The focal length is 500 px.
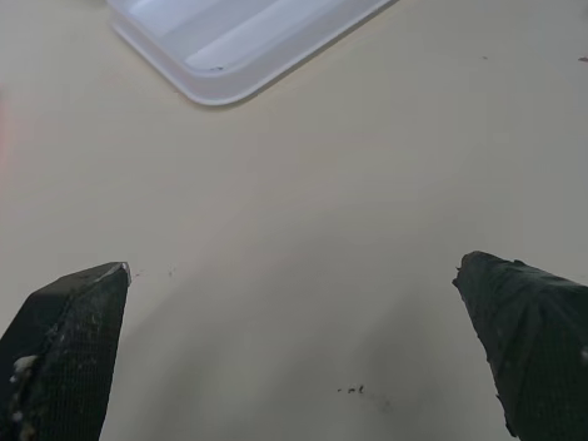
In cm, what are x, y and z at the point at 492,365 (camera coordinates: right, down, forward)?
(3.6, 2.7, 9.2)

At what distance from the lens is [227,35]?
0.21 metres

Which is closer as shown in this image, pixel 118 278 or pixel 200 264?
pixel 118 278

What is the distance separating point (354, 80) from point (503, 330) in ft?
0.43

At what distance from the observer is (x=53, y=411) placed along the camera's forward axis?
62mm

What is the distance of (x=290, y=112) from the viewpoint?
19.0 cm

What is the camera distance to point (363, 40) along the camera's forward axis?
205 mm

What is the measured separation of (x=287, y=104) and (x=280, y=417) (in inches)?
4.51

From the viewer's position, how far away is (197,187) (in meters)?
0.18

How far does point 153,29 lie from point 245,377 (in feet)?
0.53

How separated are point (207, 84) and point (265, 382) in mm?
117

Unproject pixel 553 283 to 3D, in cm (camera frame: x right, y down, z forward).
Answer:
(4.1, 1.0, 8.0)

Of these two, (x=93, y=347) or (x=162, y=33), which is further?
(x=162, y=33)

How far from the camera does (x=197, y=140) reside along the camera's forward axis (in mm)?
187

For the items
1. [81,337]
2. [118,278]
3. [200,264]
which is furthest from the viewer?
[200,264]

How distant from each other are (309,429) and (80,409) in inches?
3.09

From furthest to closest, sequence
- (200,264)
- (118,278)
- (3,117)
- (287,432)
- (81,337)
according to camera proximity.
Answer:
(3,117)
(200,264)
(287,432)
(118,278)
(81,337)

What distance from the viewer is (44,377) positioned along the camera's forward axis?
6.0 centimetres

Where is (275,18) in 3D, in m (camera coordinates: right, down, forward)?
(-0.008, -0.088, 0.217)

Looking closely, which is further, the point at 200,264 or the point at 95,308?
the point at 200,264

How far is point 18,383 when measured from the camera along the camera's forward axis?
5.7 centimetres

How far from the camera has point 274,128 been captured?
18.8cm
